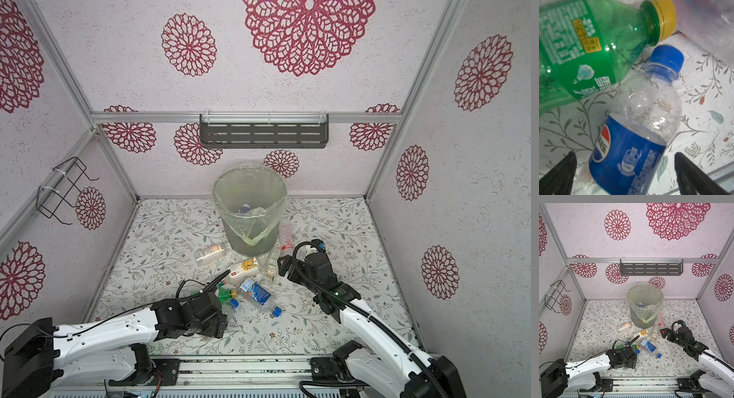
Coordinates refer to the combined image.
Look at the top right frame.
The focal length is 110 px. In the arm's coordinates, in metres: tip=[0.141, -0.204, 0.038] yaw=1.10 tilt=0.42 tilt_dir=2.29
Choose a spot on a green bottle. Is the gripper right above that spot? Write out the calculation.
Green bottle: pixel (564, 59)
Going straight down, the gripper lands at: (625, 159)
Error right in the picture ≈ -0.036 m
Error up in the picture ≈ 0.071 m
Picture right, in the arm's axes = (cos(yaw), sin(yaw)) = (cos(1.10), sin(1.10)) = (0.454, 0.891)
Picture up, in the arm's axes = (-sin(yaw), cos(yaw)) = (-0.891, 0.454)
Move = error right × picture right + error up × picture up = -0.036 × (0.454, 0.891) + 0.071 × (-0.891, 0.454) = (-0.080, 0.000) m
New position = tip + move = (0.141, -0.204) + (-0.080, 0.000) = (0.061, -0.204) m
Distance to move = √((-0.080)² + 0.000²) = 0.080 m
Lined up (within 0.02 m)? 0.080 ≥ 0.02, so no
